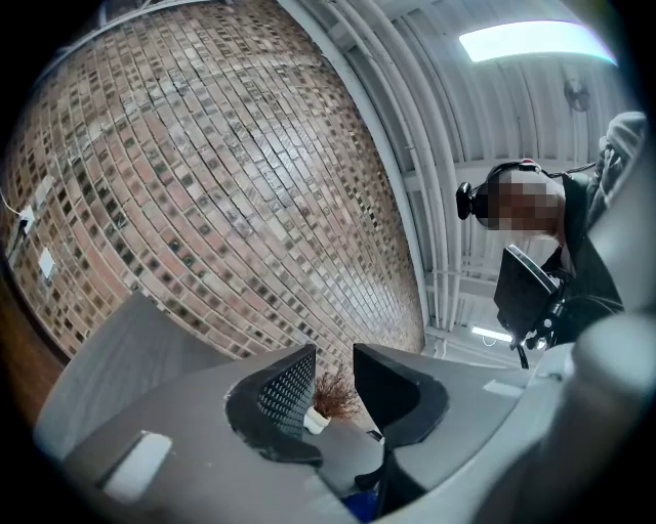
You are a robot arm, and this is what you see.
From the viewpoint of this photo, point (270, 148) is 59.7 cm away.
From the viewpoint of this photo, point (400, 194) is 137.0 cm away.
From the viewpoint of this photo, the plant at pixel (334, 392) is 45.6 cm away.
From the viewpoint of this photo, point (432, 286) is 220.0 cm away.
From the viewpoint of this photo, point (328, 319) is 96.9 cm away.
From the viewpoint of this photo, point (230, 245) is 56.5 cm away.
